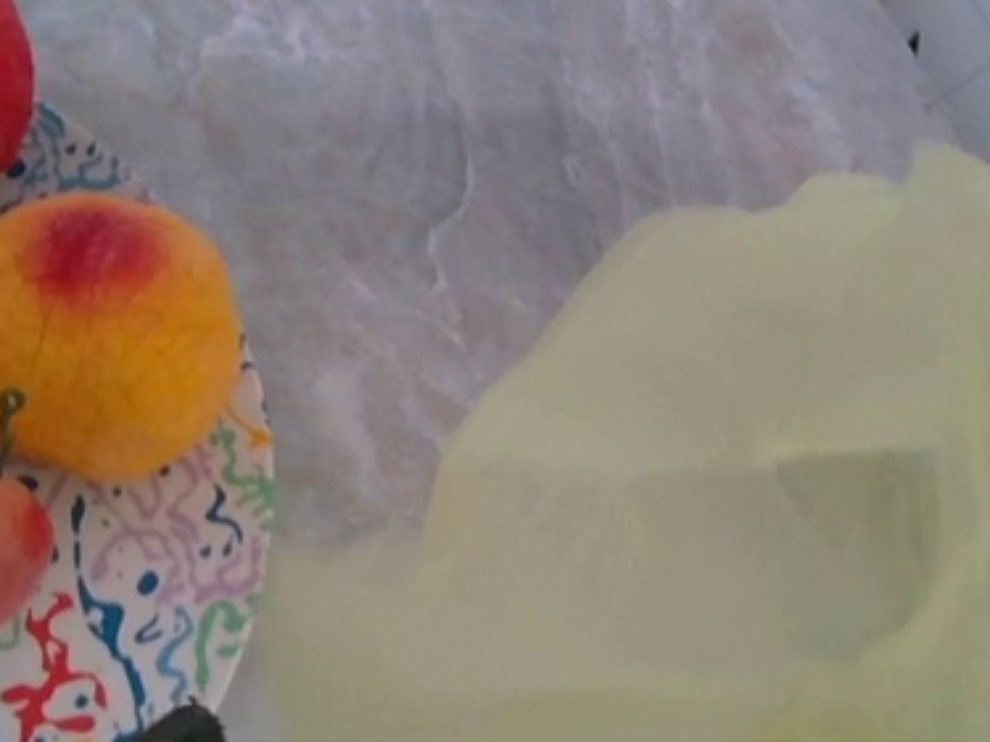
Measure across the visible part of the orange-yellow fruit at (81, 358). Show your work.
True size ≈ 6.3 cm
Edge pixels: (32, 457), (157, 207)
Size in pixels = √((157 - 32)² + (457 - 207)²) = 280 px
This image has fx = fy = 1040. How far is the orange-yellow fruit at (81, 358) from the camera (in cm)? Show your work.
Depth = focal length · true size / size in pixels = 1040 · 6.3 / 280 = 23.4 cm
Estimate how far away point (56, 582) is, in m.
0.241
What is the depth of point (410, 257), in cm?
34.9
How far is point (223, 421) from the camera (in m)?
0.275
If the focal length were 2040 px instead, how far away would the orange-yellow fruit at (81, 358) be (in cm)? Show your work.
Depth = focal length · true size / size in pixels = 2040 · 6.3 / 280 = 45.9 cm
